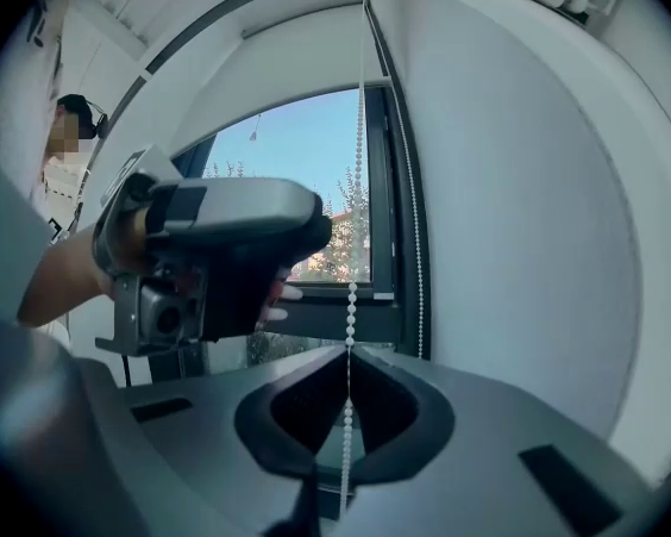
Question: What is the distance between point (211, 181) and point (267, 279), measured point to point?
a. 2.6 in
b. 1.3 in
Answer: a.

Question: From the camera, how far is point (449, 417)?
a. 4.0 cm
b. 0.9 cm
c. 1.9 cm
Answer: a.

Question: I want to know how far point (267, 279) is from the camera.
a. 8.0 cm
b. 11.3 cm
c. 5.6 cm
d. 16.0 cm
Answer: b.

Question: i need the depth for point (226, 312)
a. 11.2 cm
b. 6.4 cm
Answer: a.

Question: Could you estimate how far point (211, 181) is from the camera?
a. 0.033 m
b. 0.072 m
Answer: b.

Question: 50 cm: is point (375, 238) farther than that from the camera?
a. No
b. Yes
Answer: a.

